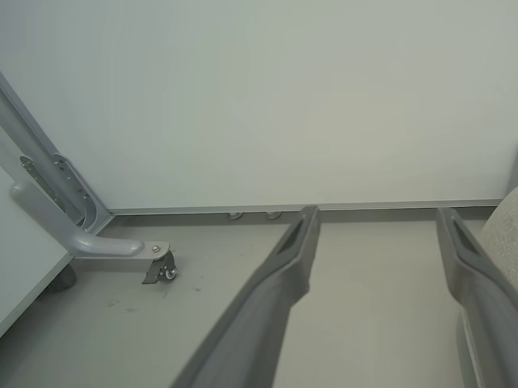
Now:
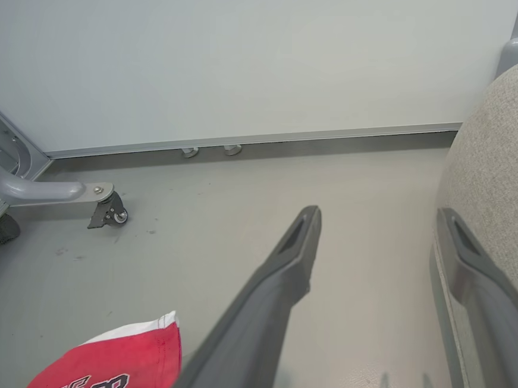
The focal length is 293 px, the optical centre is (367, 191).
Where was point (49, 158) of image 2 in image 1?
[111, 215]
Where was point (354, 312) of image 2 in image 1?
[385, 384]
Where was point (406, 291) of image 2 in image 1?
[435, 365]
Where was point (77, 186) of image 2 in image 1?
[137, 243]
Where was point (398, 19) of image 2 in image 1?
[429, 117]
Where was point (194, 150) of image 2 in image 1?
[239, 214]
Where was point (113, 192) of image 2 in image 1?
[169, 251]
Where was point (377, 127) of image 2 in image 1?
[407, 201]
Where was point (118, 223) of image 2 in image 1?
[168, 279]
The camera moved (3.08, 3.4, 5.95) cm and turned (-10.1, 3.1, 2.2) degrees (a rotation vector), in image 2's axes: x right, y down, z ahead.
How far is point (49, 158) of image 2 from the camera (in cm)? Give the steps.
Match in image 1: (111, 215)
Lens distortion: too large to triangulate
Depth ≈ 60.9 cm
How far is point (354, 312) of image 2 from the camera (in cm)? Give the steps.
Match in image 1: (385, 384)
Lens distortion: small
With the camera's turn undone = (385, 384) rotated by (10.1, -3.1, -2.2) degrees = (374, 316)
Shift in x = 374 − 354 = 20 px
Pixels from centre = 374 − 367 = 7 px
Depth = (focal length × move right − pixels from centre × move ahead) ÷ shift = (293 × 3.08 − 7 × 5.95) ÷ 20 = (902.44 − 41.65) ÷ 20 = 860.79 ÷ 20 = 43.0 cm
